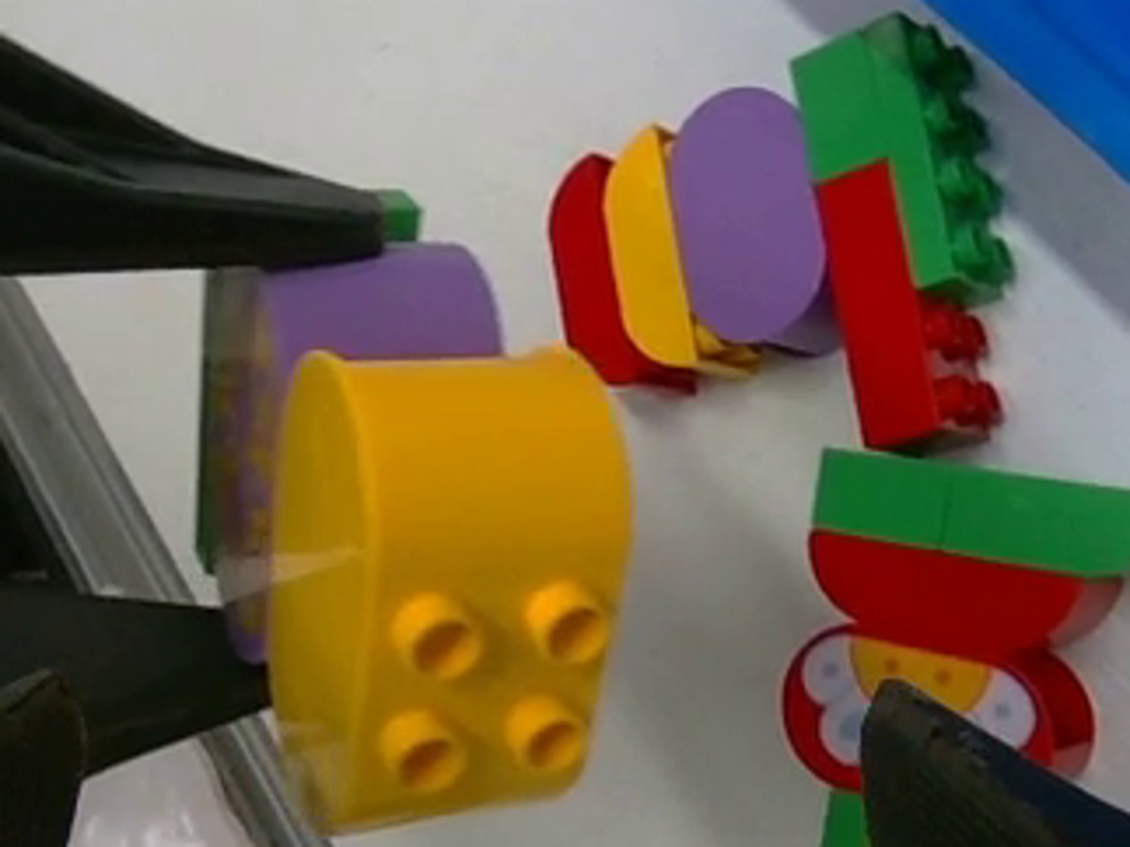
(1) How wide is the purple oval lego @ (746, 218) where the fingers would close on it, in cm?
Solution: 3.5 cm wide.
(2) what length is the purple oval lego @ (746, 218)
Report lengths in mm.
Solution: That's around 64 mm.
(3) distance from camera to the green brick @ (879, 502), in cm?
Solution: Looks like 30.9 cm.
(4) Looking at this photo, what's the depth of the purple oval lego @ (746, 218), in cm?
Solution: 33.0 cm or so.
